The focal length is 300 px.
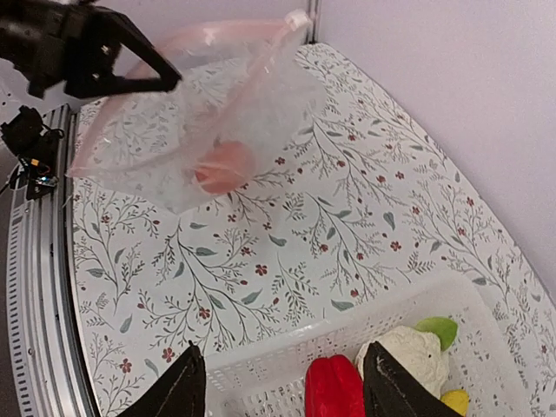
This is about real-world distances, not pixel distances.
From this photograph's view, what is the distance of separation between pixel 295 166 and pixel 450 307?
32.4cm

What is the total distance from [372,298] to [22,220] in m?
0.628

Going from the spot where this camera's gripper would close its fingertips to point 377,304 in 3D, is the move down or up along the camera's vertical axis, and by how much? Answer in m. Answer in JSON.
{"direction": "down", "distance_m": 0.042}

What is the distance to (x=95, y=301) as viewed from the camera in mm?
353

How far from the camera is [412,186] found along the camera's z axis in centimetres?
47.8

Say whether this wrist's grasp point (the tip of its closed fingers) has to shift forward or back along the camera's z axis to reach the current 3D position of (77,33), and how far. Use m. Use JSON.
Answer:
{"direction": "forward", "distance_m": 0.041}

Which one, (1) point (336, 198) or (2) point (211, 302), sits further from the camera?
(1) point (336, 198)

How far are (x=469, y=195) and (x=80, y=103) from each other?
92.8cm

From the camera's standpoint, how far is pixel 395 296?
0.883 ft

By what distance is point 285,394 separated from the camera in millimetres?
301

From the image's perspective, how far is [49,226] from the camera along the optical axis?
41.9cm

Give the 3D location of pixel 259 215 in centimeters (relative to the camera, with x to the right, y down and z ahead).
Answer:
(-2.9, 1.4, 44.0)

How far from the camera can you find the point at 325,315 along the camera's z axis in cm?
35.8

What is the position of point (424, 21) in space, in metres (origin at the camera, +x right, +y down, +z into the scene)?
(0.280, -0.357, 0.446)

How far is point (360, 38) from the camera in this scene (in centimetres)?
63.7

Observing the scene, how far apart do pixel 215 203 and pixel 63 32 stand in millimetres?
340

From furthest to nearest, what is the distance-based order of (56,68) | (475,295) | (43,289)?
(43,289) → (475,295) → (56,68)

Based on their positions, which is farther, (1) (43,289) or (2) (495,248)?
(2) (495,248)

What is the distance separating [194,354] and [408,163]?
1.695ft

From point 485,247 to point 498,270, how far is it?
47mm

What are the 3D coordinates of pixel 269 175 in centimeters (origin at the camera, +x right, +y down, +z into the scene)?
(-1.5, -5.0, 48.3)

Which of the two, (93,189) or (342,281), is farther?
(93,189)

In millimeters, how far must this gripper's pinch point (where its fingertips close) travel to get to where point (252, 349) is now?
167

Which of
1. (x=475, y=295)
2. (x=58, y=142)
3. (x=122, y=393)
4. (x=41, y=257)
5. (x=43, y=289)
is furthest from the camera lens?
(x=58, y=142)

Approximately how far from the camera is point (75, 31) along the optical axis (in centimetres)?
13.2

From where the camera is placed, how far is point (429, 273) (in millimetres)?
390

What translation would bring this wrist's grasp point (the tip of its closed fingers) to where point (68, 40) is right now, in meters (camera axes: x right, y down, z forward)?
(-0.136, -0.158, 0.041)
